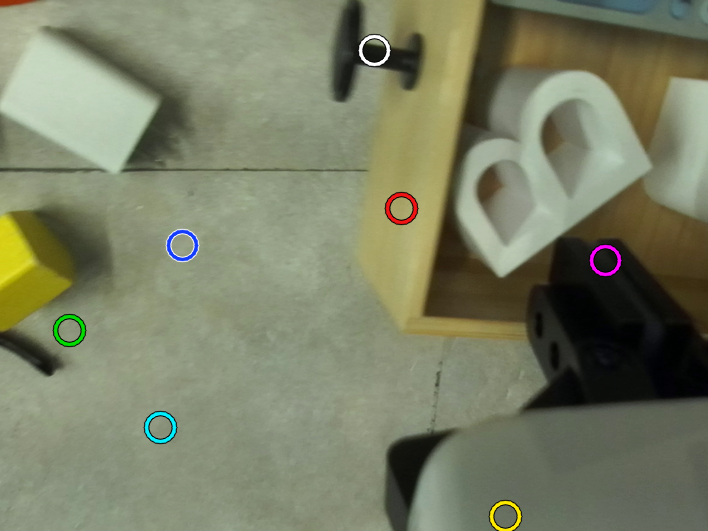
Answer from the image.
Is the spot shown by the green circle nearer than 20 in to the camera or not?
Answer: Yep
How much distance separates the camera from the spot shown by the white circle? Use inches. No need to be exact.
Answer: 7 in
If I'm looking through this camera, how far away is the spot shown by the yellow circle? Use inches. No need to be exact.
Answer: 3 in
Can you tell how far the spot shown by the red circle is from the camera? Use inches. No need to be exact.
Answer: 8 in
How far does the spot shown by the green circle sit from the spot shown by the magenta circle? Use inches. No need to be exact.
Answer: 10 in
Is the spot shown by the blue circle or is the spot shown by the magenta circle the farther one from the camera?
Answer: The spot shown by the blue circle
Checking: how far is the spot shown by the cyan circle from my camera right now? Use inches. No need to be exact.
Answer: 14 in
